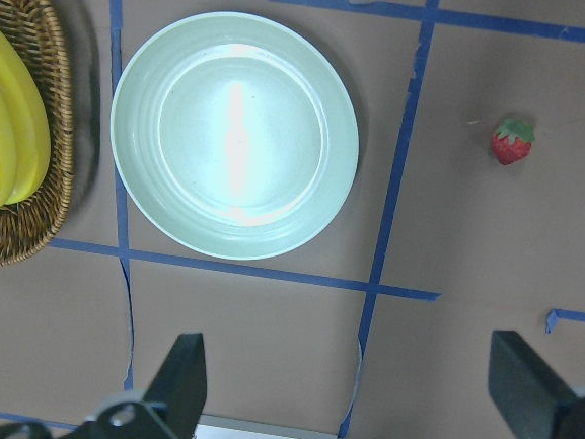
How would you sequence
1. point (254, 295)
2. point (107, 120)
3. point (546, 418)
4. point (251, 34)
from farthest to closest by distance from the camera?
point (254, 295) → point (107, 120) → point (251, 34) → point (546, 418)

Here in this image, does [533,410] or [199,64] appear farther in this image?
[199,64]

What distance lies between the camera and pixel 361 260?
429mm

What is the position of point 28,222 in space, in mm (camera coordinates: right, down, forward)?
(-232, 3, 428)

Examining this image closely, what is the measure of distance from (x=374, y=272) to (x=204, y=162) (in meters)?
0.180

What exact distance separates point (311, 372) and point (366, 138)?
24.8 cm

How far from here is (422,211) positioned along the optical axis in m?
0.405

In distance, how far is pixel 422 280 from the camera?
43.1cm

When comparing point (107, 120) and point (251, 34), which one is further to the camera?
point (107, 120)

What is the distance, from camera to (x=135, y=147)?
392 millimetres

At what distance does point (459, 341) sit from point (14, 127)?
0.423m

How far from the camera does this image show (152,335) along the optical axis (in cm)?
48.7

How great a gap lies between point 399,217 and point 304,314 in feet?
0.440

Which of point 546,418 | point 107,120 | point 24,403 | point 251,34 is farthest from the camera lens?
point 24,403

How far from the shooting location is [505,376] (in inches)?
5.10

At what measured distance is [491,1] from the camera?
338 millimetres

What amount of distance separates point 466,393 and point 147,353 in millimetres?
332

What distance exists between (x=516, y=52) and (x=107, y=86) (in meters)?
0.321

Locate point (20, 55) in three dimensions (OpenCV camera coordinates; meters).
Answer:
(-0.216, -0.131, 0.388)

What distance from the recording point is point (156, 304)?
47.2 cm

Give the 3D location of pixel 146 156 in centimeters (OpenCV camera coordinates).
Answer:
(-12.0, -5.2, 39.7)

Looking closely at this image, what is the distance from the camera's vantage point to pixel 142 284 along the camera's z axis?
46.4 cm
